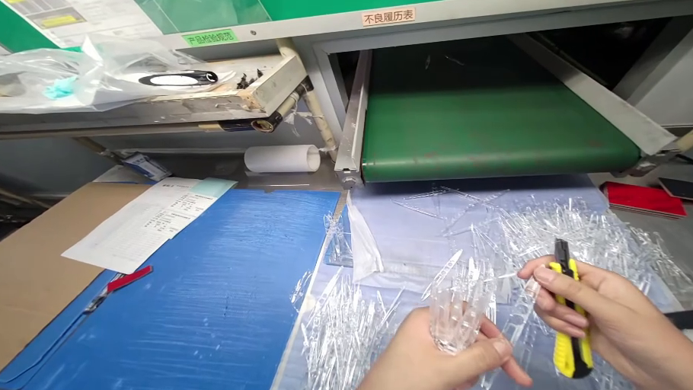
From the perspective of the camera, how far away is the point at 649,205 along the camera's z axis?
0.38 m

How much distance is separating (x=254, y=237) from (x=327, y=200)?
17.7 cm

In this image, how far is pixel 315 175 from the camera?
23.91 inches

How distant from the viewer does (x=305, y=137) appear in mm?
624

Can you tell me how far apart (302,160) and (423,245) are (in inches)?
14.40

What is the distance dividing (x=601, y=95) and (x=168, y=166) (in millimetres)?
1091

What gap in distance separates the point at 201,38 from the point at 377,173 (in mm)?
387

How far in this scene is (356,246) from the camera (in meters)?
0.45

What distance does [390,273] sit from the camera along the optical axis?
0.40 metres

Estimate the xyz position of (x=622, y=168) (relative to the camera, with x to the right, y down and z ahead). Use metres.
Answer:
(0.439, -0.054, 0.335)

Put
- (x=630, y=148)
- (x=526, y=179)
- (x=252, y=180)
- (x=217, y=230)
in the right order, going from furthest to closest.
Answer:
1. (x=252, y=180)
2. (x=217, y=230)
3. (x=526, y=179)
4. (x=630, y=148)

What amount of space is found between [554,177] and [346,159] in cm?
42.9

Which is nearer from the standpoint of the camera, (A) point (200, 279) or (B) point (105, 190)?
(A) point (200, 279)

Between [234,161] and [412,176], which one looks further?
[234,161]

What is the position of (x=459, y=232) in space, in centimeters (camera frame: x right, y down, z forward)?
(20.4, 8.9, 42.3)

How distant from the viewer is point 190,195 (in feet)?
2.19

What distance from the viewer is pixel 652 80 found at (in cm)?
33.8

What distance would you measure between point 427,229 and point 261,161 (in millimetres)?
440

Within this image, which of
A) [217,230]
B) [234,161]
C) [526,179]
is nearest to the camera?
[526,179]

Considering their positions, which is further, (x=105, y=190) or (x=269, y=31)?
(x=105, y=190)

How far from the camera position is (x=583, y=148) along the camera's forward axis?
340 millimetres

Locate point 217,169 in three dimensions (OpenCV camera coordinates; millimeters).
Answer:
(-377, -103, 744)

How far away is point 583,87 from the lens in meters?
0.39
